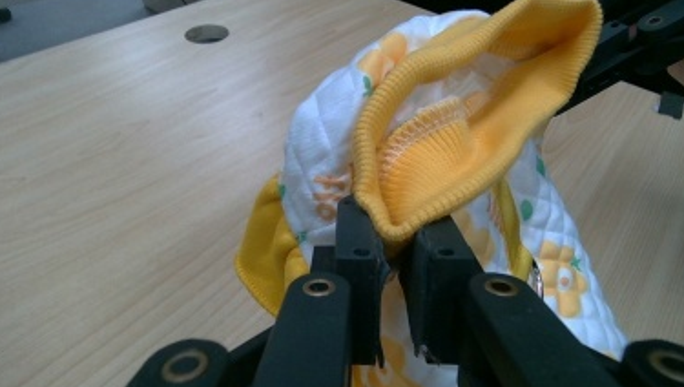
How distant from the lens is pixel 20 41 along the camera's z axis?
1.536m

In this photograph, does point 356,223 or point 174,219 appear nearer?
point 356,223

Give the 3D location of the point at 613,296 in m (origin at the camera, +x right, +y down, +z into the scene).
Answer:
(0.168, 0.064, 0.240)

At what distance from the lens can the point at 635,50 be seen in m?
0.147

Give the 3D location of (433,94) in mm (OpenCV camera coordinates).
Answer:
(24, -26, 104)

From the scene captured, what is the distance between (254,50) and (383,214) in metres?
0.399

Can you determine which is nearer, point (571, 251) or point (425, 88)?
point (425, 88)

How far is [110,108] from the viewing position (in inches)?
14.01

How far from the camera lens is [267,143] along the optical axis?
330 mm

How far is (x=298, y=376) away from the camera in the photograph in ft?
0.169

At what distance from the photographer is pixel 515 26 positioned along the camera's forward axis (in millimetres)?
108

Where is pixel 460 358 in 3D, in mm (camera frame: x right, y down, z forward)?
(23, 32, 75)

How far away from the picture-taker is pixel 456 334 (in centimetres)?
7.7

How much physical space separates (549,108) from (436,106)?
28 millimetres

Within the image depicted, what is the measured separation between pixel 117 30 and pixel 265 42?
0.566 feet

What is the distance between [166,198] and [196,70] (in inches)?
6.98

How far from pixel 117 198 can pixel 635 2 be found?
317mm

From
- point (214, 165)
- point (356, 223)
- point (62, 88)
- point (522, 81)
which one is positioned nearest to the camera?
point (356, 223)

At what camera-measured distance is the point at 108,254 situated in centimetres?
25.0

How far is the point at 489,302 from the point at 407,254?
28 millimetres

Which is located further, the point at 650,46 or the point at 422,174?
the point at 650,46

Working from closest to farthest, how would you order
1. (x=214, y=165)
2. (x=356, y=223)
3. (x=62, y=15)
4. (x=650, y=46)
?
(x=356, y=223)
(x=650, y=46)
(x=214, y=165)
(x=62, y=15)

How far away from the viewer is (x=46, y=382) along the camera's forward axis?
0.197 metres
